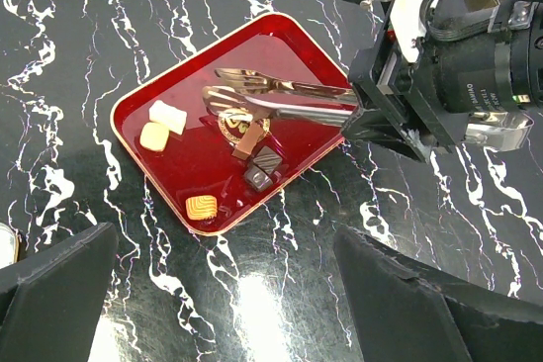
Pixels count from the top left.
> How far must the jaws travel forward to reach the level of the chocolate at (x=256, y=177) (cm)?
16.2
> Tell me whether the red tray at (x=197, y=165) sits left of the fingers. Write 1 for yes and 0 for no.
1
> Is the chocolate at (x=256, y=177) leftward or rightward of the gripper?
right
> Give the along-axis distance from the fingertip plane to the red tray. I need it in cm.
18.5
